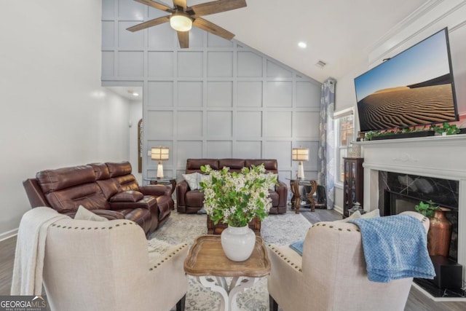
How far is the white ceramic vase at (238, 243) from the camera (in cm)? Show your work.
Edges: (238, 227), (238, 262)
True span ≈ 20.5 cm
Span in pixels = 262 - 227 = 35 px
Focal length ≈ 220 px
Distance = focal length * true span / span in pixels = 220 * 20.5 / 35 = 128.9 cm
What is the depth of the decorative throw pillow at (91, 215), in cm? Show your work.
Edges: (78, 206), (108, 220)
True span ≈ 20.0 cm
Span in pixels = sqrt((108 - 78)^2 + (220 - 206)^2) = 33 px
Distance = focal length * true span / span in pixels = 220 * 20.0 / 33 = 133.3 cm
